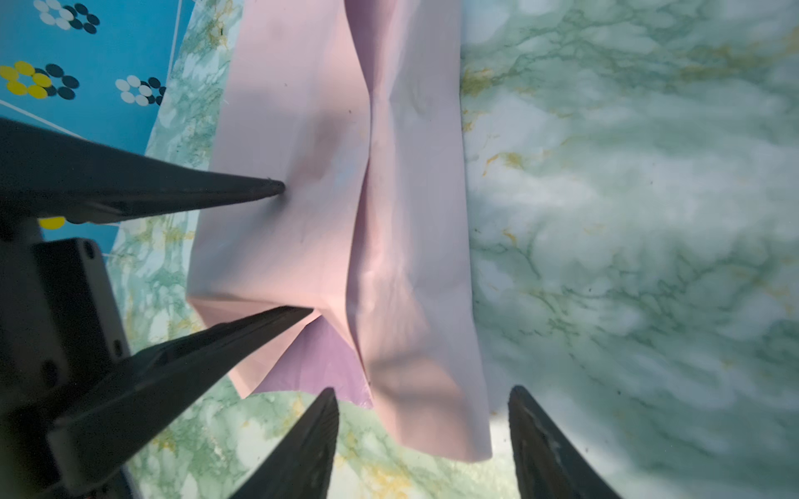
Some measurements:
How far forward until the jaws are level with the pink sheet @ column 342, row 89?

approximately 6.5 cm

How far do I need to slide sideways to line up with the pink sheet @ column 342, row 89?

left 3.1 cm

